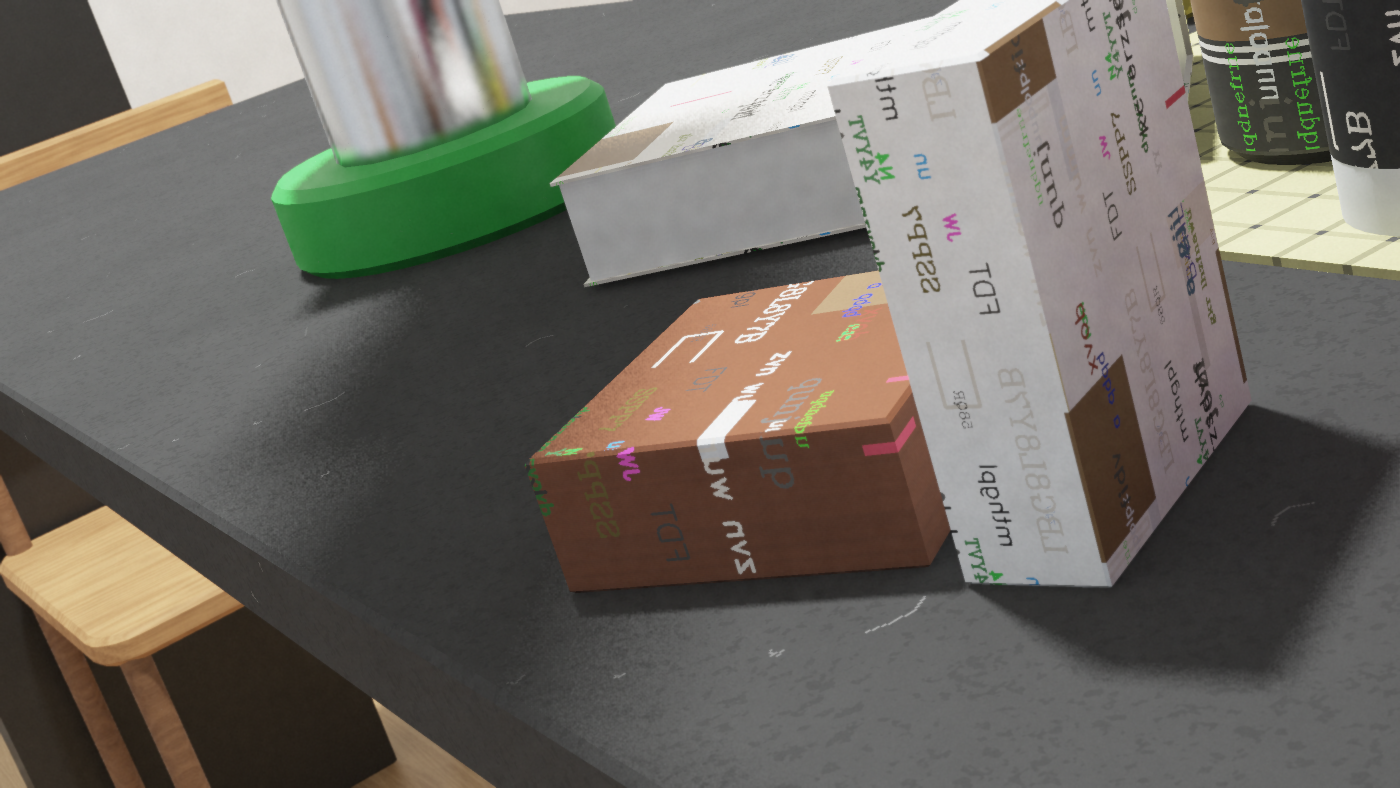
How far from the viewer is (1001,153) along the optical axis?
0.847ft

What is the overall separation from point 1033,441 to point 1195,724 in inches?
2.10

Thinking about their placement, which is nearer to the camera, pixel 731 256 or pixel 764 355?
pixel 764 355

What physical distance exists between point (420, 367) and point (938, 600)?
25.9 centimetres

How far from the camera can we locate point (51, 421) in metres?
0.602

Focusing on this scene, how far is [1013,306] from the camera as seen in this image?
268 millimetres

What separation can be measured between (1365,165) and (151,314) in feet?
1.595

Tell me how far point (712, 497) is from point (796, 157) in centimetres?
21.0

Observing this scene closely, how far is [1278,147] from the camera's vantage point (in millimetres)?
442

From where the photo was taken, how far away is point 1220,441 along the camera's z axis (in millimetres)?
317

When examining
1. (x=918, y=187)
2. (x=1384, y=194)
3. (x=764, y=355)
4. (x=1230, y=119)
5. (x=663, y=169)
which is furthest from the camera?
(x=663, y=169)

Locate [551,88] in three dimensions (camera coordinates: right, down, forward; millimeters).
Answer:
(-58, -119, 709)

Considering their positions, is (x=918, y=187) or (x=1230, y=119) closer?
(x=918, y=187)

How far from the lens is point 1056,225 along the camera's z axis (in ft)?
0.886

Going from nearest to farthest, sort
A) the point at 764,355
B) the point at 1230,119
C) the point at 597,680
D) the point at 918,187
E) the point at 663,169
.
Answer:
the point at 918,187
the point at 597,680
the point at 764,355
the point at 1230,119
the point at 663,169

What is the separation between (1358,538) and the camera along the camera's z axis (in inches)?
10.76

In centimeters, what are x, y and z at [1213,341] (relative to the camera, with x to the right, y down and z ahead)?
(8.9, -0.9, 31.6)

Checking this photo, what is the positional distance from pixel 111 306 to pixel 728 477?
507 mm

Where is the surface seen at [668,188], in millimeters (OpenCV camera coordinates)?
(-9, -59, 523)

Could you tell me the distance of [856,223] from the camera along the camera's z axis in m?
0.512

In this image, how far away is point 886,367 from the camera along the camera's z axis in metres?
0.320

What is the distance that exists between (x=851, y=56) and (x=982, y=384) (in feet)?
1.044
